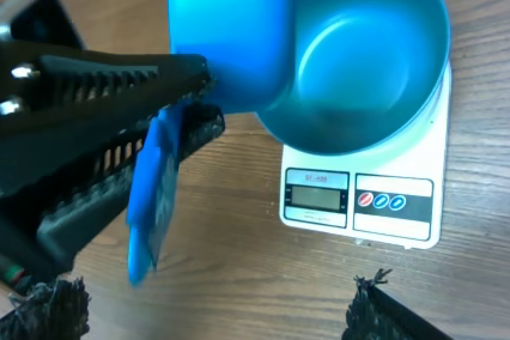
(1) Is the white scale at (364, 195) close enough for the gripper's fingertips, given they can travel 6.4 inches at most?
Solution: No
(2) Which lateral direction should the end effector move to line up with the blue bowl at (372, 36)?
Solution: right
